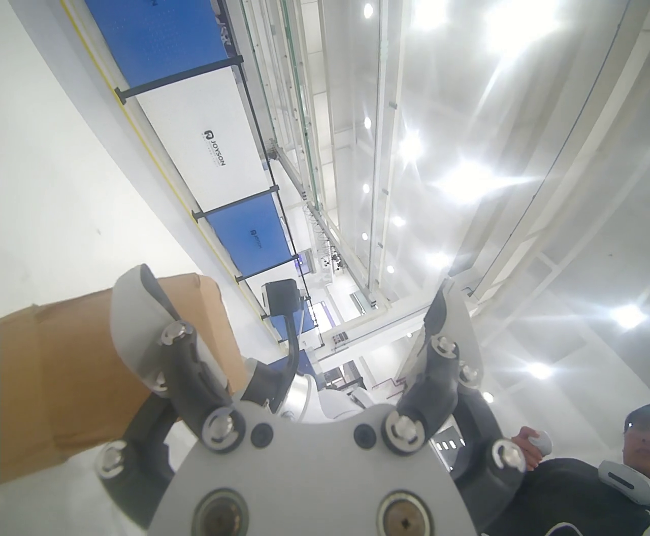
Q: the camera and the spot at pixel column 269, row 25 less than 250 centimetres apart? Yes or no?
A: no
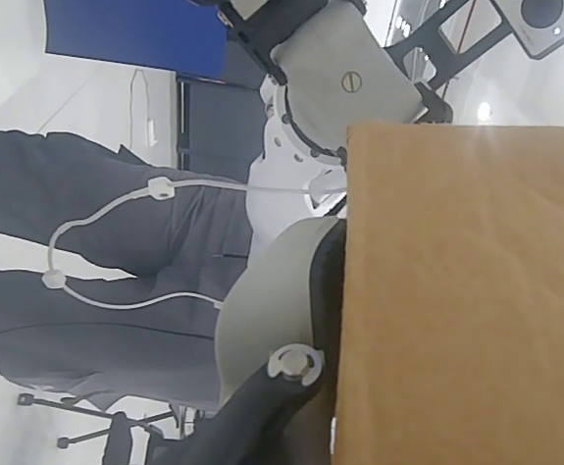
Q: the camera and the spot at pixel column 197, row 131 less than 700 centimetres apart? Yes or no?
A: yes
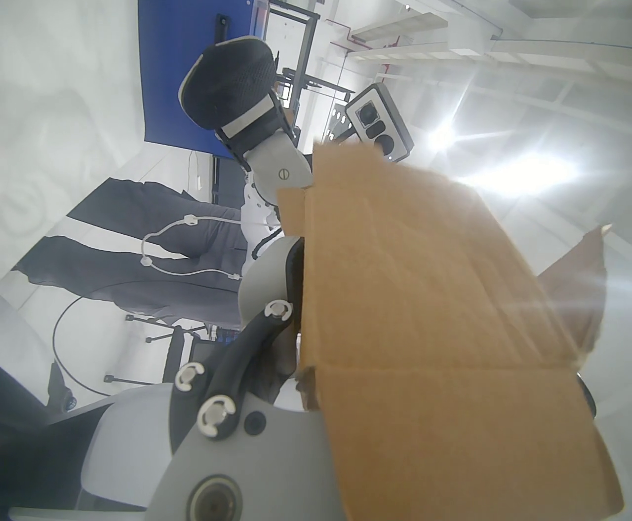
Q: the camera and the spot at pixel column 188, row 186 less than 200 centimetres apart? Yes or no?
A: no
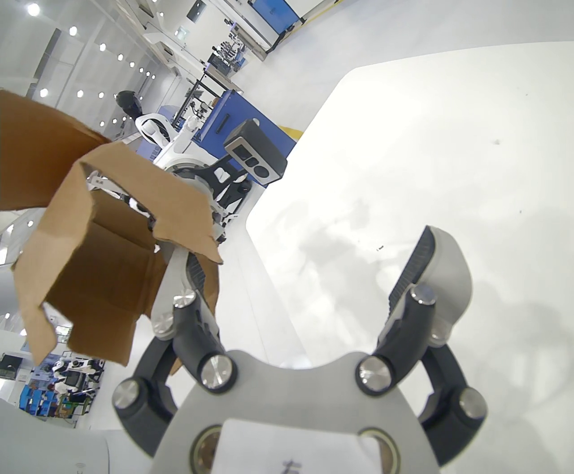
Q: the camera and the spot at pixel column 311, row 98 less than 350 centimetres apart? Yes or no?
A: yes
